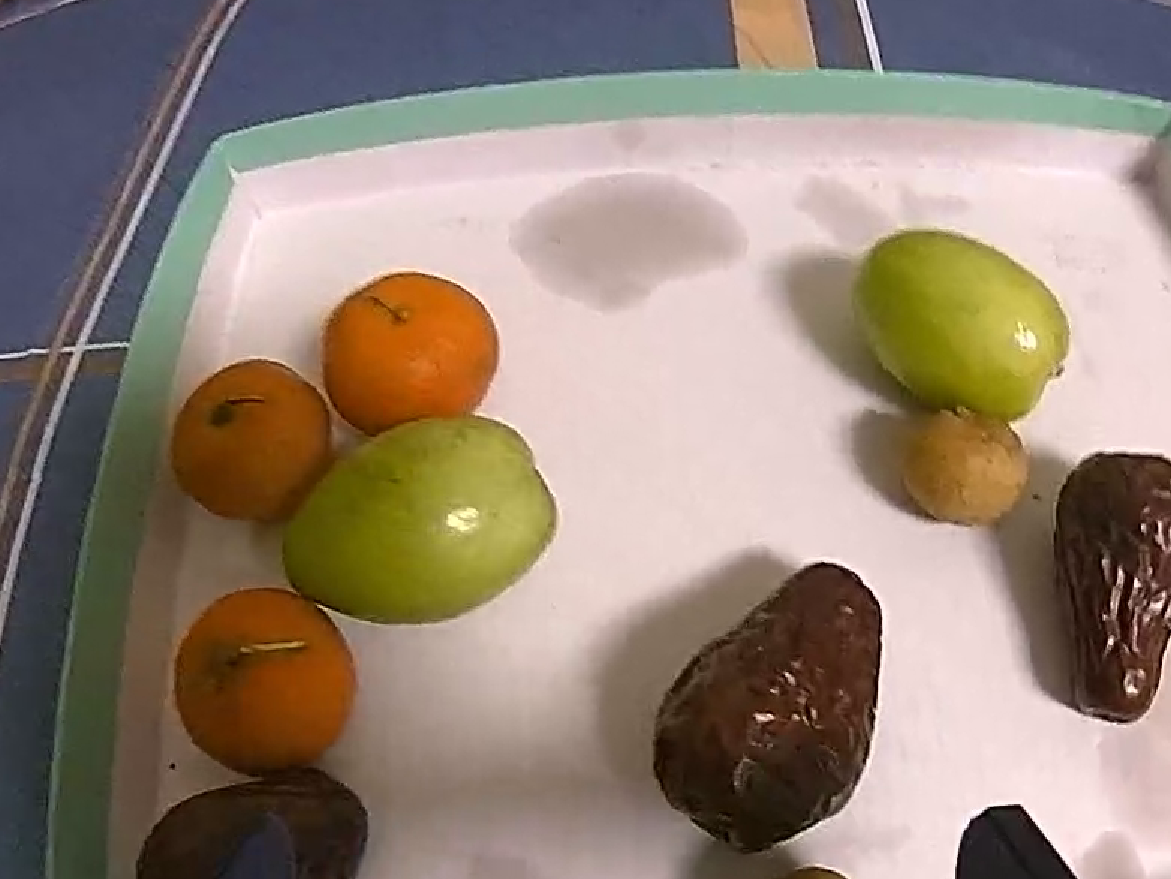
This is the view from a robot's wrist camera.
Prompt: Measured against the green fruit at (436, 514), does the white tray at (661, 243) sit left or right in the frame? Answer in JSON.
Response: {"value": "right"}

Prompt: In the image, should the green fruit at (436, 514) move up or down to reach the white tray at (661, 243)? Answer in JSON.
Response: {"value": "up"}

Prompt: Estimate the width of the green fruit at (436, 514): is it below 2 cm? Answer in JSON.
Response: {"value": false}

